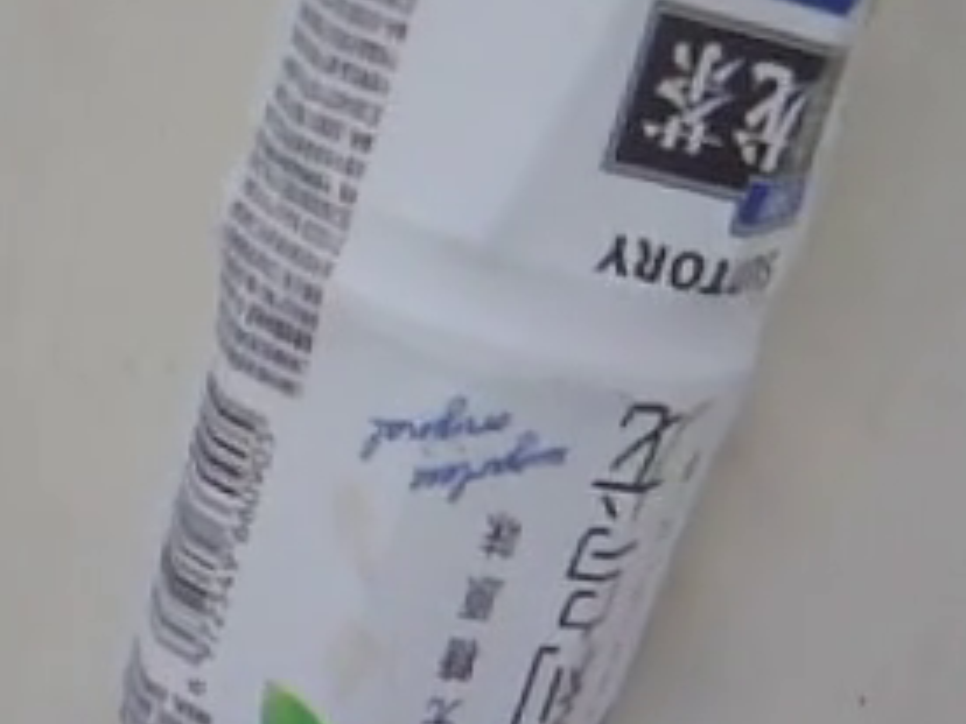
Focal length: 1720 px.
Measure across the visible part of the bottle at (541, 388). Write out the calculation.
Real size: about 5.9 cm
Endpoints: (218, 279), (719, 449)
Size in pixels = sqrt((719 - 218)^2 + (449 - 279)^2) = 529 px
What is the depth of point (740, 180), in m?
0.17
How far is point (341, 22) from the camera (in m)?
0.17
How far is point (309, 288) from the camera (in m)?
0.17
